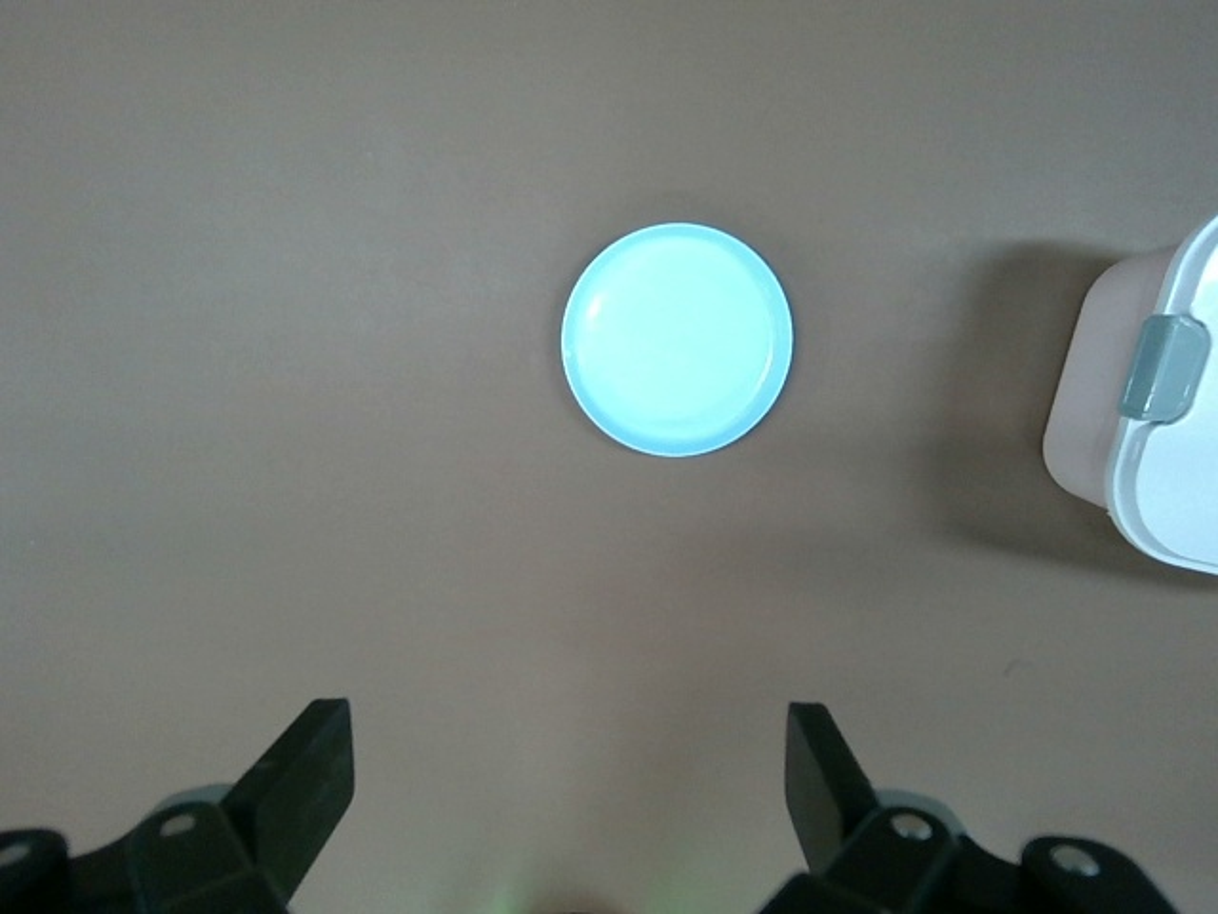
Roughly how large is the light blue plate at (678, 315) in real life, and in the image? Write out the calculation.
Physical span ≈ 18.6 cm
Edge pixels: (677, 223), (677, 456)
Span in the image = 456 − 223 = 233 px
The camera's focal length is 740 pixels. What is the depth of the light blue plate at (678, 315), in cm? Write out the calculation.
Depth = focal length × physical span / span in the image = 740 × 18.6 / 233 = 59.1 cm
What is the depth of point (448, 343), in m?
0.620
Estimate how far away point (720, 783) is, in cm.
67.9
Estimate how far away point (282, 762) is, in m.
0.124
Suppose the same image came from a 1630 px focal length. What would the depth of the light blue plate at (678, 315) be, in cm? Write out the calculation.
Depth = focal length × physical span / span in the image = 1630 × 18.6 / 233 = 130.1 cm
